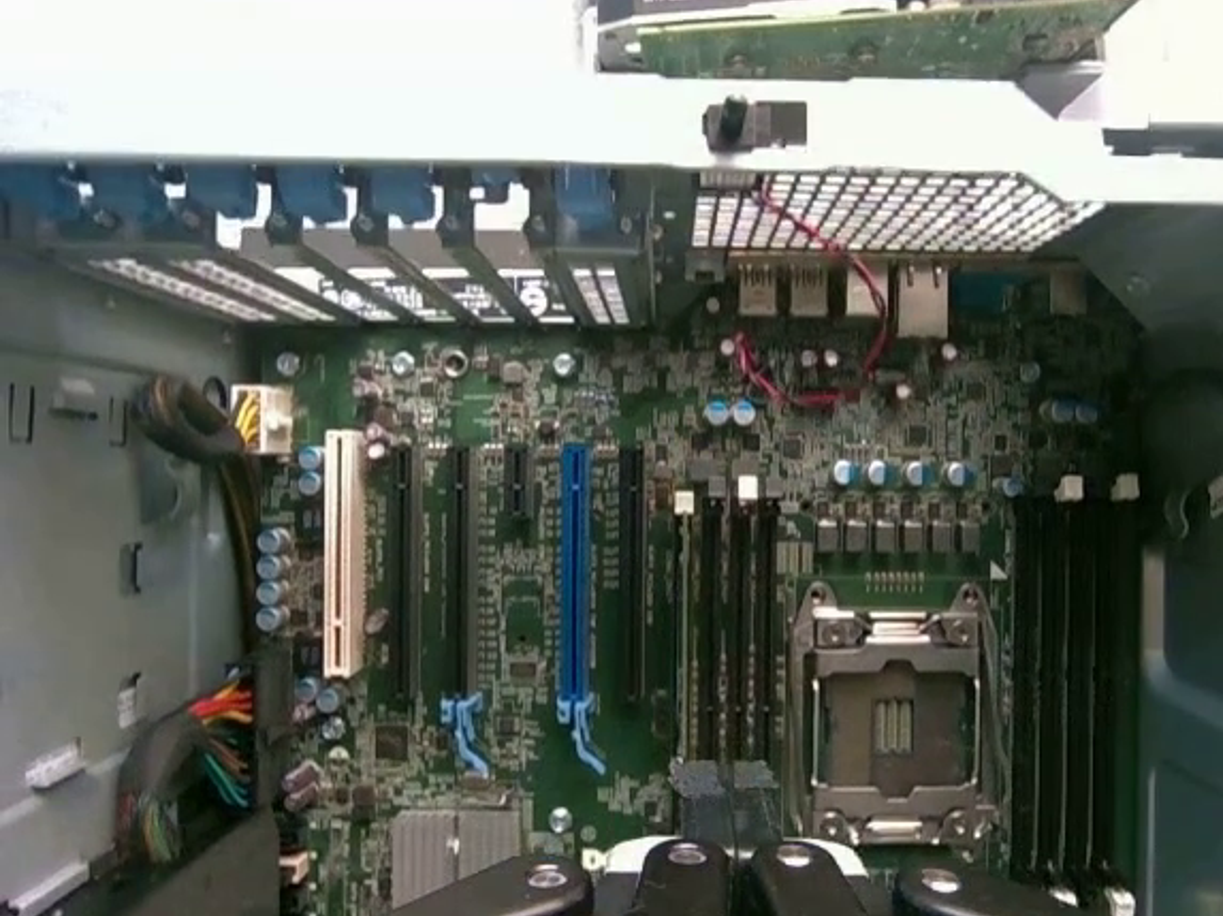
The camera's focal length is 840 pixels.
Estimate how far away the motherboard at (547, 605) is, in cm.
31.1
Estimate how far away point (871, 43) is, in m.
0.261
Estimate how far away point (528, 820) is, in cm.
30.8
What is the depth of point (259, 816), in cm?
27.3
